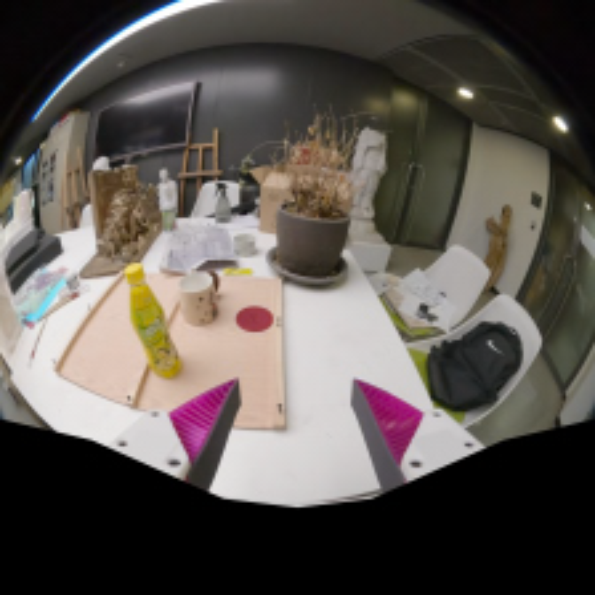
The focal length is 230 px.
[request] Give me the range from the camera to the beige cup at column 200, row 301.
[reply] 0.477 m.
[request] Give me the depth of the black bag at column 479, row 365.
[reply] 0.643 m.
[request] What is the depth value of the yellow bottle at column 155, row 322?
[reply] 0.310 m.
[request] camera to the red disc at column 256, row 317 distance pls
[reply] 0.554 m.
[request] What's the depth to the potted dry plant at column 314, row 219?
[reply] 0.600 m.
